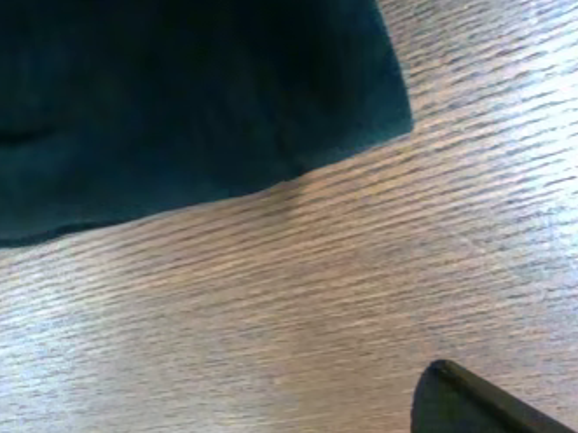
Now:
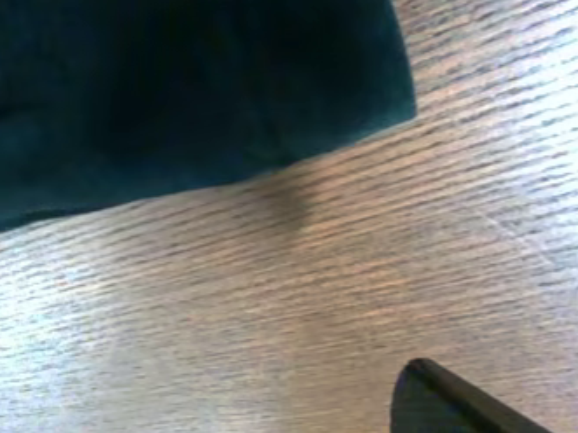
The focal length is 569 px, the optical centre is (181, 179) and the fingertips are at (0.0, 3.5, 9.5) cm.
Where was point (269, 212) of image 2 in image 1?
[265, 229]
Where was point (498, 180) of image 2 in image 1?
[469, 203]
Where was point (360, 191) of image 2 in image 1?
[346, 211]
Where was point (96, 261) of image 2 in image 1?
[105, 273]
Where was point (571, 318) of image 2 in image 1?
[538, 328]
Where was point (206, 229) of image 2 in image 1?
[207, 245]
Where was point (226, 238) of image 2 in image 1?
[225, 253]
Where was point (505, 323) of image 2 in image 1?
[479, 332]
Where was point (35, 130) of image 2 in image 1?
[69, 148]
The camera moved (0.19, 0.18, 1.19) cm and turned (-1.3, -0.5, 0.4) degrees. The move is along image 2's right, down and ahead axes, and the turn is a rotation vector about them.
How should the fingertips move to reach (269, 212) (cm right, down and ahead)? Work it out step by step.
Same point in image 1: (265, 229)
Lens distortion: small
Without the rotation = (265, 229) rotated by (1.3, 0.5, -0.4) degrees = (270, 215)
Shift in y = 215 - 212 = 3 px, too small to triangulate
Estimated depth ~ 11.8 cm
Right of the camera = (x - centre x) * depth / focal length = (269 - 181) * 11.8 / 569 = 1.8 cm
Down from the camera = (y - centre y) * depth / focal length = (212 - 179) * 11.8 / 569 = 0.7 cm
From the fingertips = (right, down, depth) - fingertips = (1.8, 0.7, 11.8) - (0.0, 3.5, 9.5) = (1.8, -2.8, 2.3) cm
Between the fingers? no
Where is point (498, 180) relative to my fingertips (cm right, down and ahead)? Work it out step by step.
Same point in image 1: (469, 203)
Lens distortion: small
Without the rotation = (469, 203) rotated by (1.3, 0.5, -0.4) degrees = (475, 188)
Shift in x = 475 - 498 = -23 px
Pixels from centre = 475 - 181 = 294 px
Depth = (focal length * move right - pixels from centre * move ahead) / shift = (569 * 0.19 - 294 * 1.19) / (-23) = (108.11 - 349.86) / (-23) = -241.75 / (-23) = 10.5 cm
Right of the camera = (x - centre x) * depth / focal length = (498 - 181) * 10.5 / 569 = 5.8 cm
Down from the camera = (y - centre y) * depth / focal length = (180 - 179) * 10.5 / 569 = 0.0 cm
From the fingertips = (right, down, depth) - fingertips = (5.8, 0.0, 10.5) - (0.0, 3.5, 9.5) = (5.8, -3.5, 1.0) cm
Between the fingers? no
